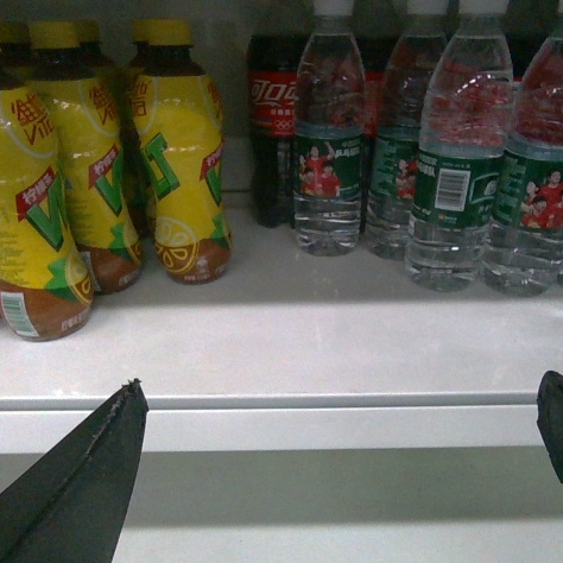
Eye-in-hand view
Q: Fingertips to the cola bottle at (274, 131), what's the distance? I need it in millimetres. Roughly is fine.
A: around 409 millimetres
